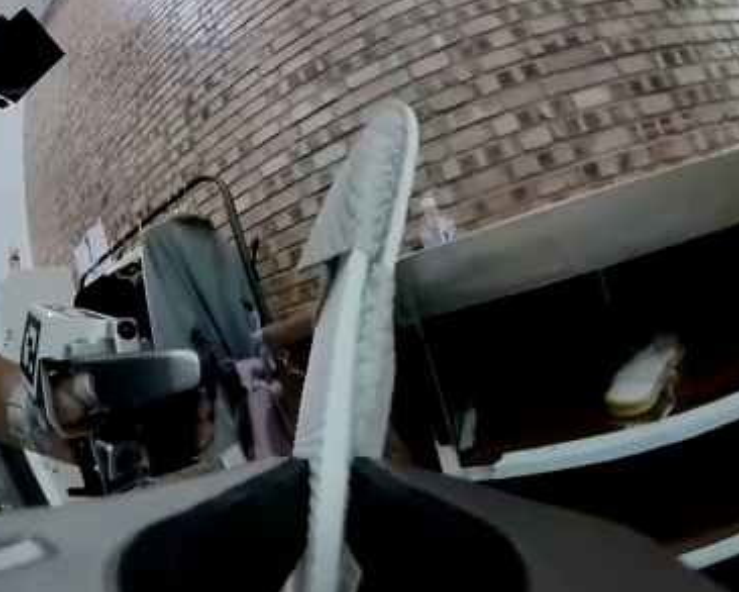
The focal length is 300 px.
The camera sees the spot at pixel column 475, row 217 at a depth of 30.5 in.
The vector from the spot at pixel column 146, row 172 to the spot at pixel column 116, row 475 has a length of 56.6 in.
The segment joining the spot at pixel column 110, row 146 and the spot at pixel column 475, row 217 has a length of 70.0 in.
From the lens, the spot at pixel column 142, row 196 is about 44.7 in away.
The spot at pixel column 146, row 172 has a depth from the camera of 43.8 in.
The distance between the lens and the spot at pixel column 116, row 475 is 6.1 in.
